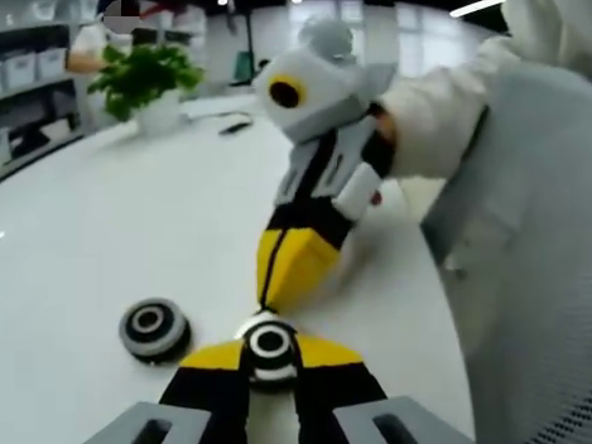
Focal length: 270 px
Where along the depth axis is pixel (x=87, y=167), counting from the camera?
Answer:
Looks like 481 mm.
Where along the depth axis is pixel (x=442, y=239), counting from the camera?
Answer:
Looks like 236 mm.
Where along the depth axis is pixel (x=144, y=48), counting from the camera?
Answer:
Looks like 545 mm.
